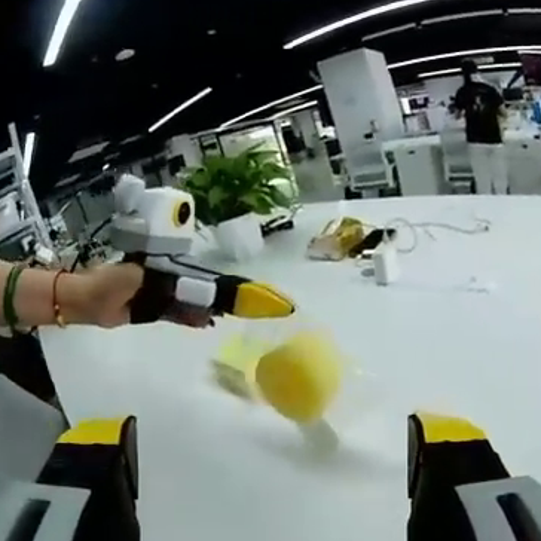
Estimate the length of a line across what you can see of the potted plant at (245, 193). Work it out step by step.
Actual size ≈ 27.0 cm
Opposite edges: (207, 223), (280, 166)
Apparent size = √((280 - 207)² + (223 - 166)²) = 93 px
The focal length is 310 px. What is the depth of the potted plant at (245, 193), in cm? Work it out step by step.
Depth = focal length × actual size / apparent size = 310 × 27.0 / 93 = 90.0 cm
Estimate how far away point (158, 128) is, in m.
4.915
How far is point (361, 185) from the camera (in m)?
3.260
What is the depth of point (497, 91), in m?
1.760
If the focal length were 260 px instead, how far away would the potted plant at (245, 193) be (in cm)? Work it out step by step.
Depth = focal length × actual size / apparent size = 260 × 27.0 / 93 = 75.5 cm
